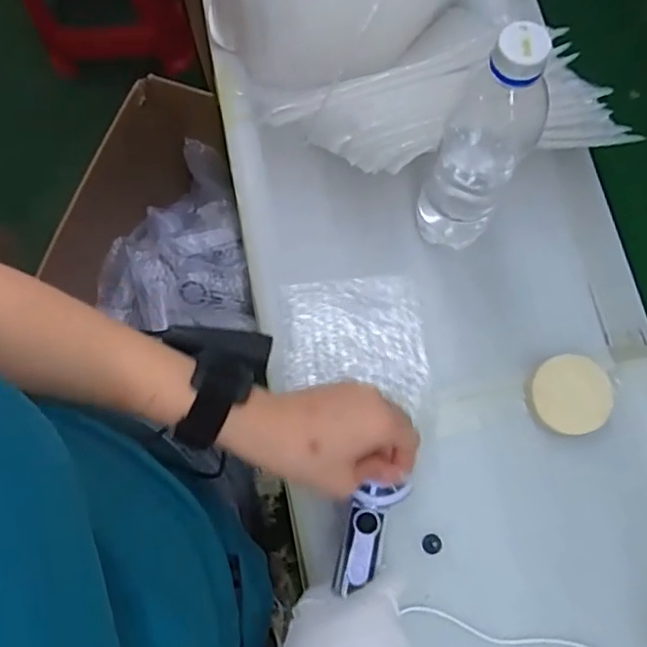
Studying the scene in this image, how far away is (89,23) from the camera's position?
153.1 centimetres

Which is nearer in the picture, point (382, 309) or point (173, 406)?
point (173, 406)

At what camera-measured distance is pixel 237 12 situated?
53.2 cm

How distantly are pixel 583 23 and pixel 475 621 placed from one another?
0.57 meters

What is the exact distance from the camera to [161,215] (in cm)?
109.4

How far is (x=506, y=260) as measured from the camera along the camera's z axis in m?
0.54

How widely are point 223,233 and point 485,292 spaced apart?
24.45 inches

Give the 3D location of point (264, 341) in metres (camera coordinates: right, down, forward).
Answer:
(-0.041, 0.012, 0.407)

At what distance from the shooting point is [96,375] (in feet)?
1.04

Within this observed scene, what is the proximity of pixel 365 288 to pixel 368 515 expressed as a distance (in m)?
0.20

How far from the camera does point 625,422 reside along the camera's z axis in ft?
1.60

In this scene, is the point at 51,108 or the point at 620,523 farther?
the point at 51,108

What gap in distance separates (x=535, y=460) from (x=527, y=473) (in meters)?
0.01

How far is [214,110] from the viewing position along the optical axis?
1005 millimetres

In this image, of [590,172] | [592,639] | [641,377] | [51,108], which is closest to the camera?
[592,639]

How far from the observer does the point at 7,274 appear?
0.31m

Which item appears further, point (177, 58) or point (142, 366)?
point (177, 58)

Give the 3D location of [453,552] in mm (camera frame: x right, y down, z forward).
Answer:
(105, 184, 475)

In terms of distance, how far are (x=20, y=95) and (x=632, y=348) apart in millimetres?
1971

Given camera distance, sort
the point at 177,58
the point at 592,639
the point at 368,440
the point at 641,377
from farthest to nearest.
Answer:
1. the point at 177,58
2. the point at 641,377
3. the point at 592,639
4. the point at 368,440

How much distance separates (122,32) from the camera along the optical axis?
1.55 metres

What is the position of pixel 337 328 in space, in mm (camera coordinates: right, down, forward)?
(12, 5, 507)

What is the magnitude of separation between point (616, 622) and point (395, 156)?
0.39 m
